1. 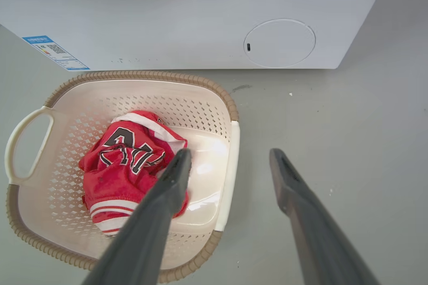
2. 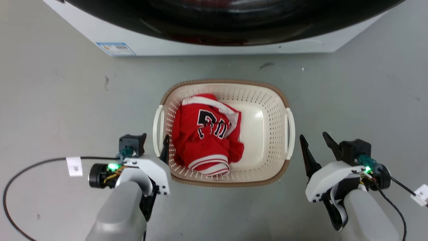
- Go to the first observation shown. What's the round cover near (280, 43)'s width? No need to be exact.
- The round cover near (280, 43): about 117 mm.
